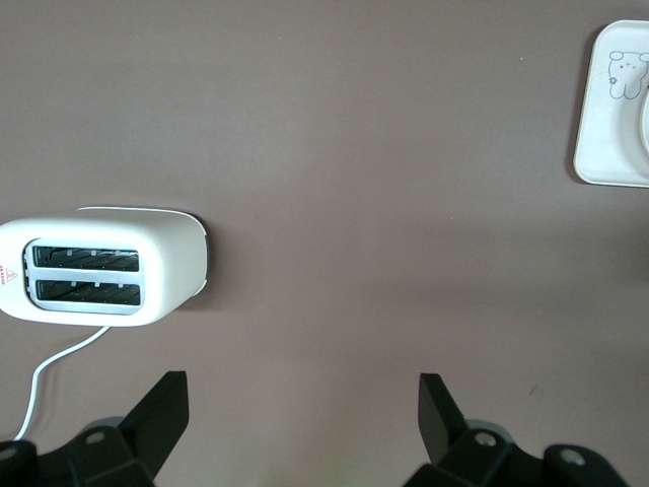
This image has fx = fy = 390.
Where in the image do you see the tray, and how far from the camera (in cm)? Answer 'None' if you can't see it. (598, 141), 56.5 cm
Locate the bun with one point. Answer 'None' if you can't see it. None
